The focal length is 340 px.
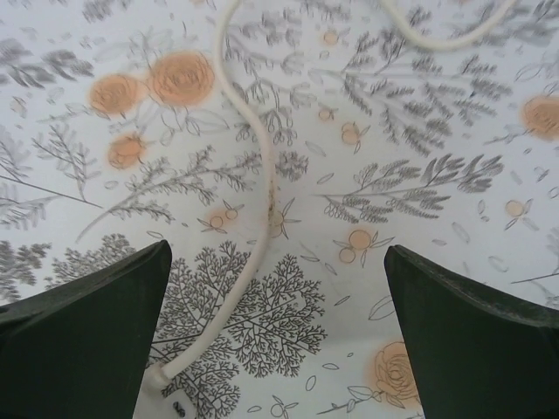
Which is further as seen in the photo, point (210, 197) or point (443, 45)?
point (443, 45)

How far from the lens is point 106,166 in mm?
192

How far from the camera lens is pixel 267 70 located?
0.691ft

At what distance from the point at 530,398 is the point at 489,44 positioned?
0.743ft

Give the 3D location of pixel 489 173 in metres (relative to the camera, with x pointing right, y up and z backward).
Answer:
(0.120, 0.020, -0.196)

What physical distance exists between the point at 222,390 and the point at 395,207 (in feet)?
0.424

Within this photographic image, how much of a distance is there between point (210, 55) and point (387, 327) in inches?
7.39

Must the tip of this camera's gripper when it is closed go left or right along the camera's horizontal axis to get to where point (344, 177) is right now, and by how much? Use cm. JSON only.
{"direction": "right", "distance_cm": 3.7}

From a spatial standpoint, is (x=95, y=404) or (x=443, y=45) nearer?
(x=95, y=404)

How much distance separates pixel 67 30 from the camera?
216mm

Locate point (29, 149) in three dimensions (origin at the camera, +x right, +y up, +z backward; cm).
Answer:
(-14.4, 3.3, -19.4)

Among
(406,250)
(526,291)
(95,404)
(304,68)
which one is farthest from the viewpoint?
(304,68)

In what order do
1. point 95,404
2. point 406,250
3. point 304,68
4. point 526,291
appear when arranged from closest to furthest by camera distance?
point 95,404
point 406,250
point 526,291
point 304,68

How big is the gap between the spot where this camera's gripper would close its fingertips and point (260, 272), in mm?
34

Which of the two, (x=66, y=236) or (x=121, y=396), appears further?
(x=66, y=236)

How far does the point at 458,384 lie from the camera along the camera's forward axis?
0.290 feet

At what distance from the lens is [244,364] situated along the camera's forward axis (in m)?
0.167

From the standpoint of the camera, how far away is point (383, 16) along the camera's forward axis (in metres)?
0.223

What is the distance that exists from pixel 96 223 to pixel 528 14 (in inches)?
11.82

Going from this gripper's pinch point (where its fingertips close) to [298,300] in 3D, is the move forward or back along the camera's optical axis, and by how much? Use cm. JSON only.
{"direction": "forward", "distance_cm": 2.6}

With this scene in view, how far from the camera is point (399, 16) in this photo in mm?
223

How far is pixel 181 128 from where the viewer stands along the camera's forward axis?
0.199 meters

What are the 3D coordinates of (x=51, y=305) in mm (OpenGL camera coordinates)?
(-54, -23, -80)

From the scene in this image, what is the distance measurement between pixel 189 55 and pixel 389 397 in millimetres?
221

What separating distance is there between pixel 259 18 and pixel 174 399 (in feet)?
0.737

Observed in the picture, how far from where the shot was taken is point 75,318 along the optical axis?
0.082m

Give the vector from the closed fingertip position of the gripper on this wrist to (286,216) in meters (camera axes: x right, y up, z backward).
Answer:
(0.005, 0.015, -0.038)
